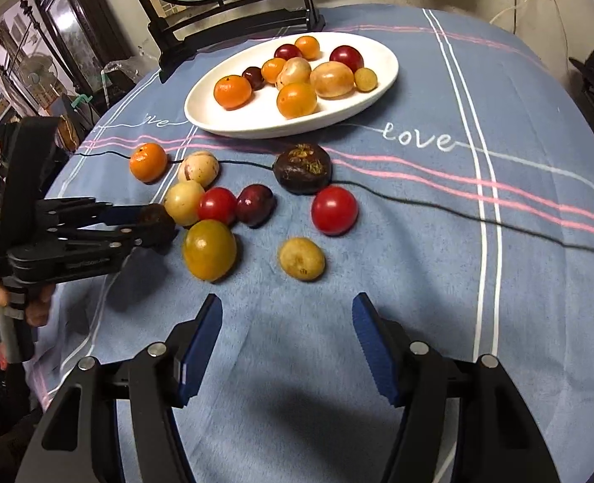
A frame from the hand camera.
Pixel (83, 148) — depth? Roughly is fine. 15 inches
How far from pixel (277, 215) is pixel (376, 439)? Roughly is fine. 7 inches
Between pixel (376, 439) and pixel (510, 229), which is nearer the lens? pixel (376, 439)
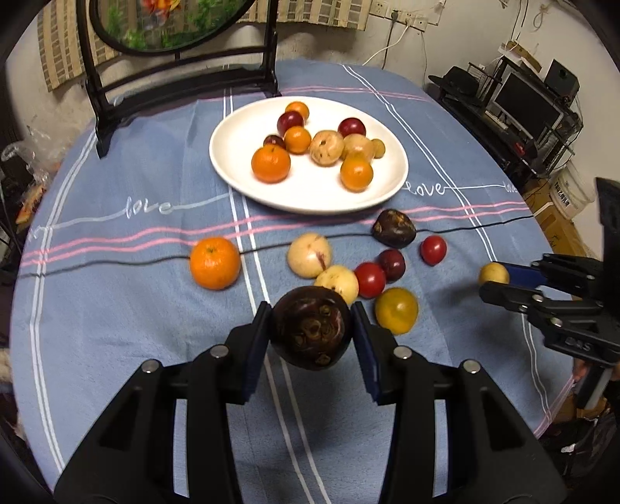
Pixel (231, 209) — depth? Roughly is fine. 10 inches
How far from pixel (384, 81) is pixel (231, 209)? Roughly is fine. 21 inches
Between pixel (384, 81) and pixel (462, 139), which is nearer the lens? pixel (462, 139)
